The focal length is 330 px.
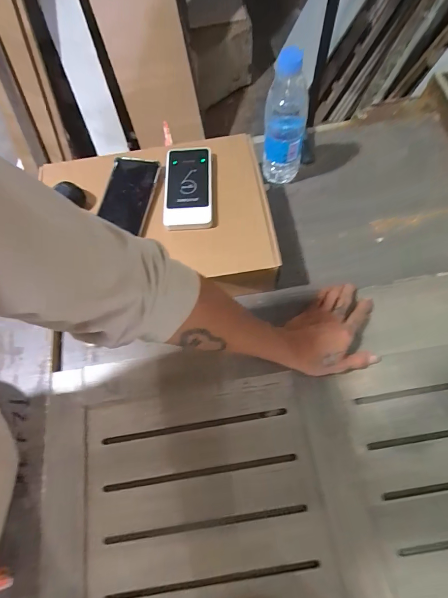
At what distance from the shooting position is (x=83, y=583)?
0.40m

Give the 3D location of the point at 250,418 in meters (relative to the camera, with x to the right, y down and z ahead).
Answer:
(0.037, 0.167, 0.461)

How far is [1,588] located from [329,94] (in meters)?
2.00

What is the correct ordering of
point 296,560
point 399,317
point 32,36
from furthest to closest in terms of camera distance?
point 32,36 → point 399,317 → point 296,560

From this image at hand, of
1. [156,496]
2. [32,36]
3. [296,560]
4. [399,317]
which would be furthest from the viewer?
[32,36]

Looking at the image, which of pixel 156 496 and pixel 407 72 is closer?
pixel 156 496

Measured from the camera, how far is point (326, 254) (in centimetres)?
55.7

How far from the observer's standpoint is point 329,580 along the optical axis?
0.38 metres

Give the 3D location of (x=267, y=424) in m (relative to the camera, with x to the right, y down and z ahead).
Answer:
(0.061, 0.175, 0.457)

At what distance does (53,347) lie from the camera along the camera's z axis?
1.677ft

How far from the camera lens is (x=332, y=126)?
0.67 meters

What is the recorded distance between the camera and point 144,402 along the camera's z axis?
1.546ft

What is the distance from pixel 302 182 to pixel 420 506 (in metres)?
0.53

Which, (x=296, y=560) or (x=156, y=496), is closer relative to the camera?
(x=296, y=560)

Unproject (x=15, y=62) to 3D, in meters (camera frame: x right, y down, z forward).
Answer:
(-0.736, -0.833, 1.162)

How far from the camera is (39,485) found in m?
0.44

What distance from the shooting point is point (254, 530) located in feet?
1.34

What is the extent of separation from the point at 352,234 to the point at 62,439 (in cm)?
55.0

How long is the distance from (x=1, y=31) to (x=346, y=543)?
1635mm

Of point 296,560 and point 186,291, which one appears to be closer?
point 186,291

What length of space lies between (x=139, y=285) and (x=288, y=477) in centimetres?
33.2

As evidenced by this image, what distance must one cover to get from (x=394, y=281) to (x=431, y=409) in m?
0.19

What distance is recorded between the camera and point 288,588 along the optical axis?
1.268ft
